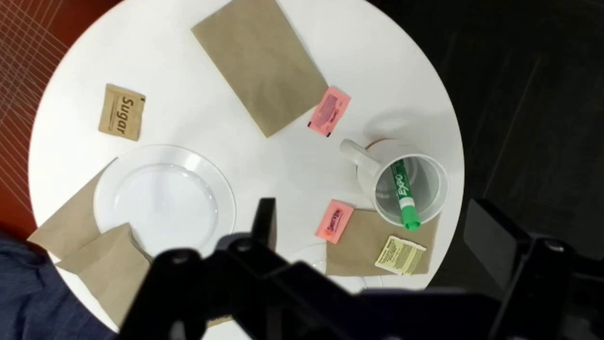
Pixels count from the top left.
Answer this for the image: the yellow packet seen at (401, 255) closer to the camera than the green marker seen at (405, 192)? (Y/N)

N

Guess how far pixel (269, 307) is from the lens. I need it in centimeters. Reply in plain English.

The range from the camera to pixel (269, 307) is 9.6cm.

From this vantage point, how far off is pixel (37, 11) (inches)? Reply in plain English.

Pixel (37, 11) sits 25.6in from the camera.

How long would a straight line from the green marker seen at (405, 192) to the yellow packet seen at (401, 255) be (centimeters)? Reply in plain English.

The distance separating the green marker seen at (405, 192) and the yellow packet seen at (401, 255) is roughly 16.6cm.

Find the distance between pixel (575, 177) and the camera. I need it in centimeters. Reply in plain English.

Pixel (575, 177) sits 136.2cm from the camera.

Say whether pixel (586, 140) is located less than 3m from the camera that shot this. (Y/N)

Y

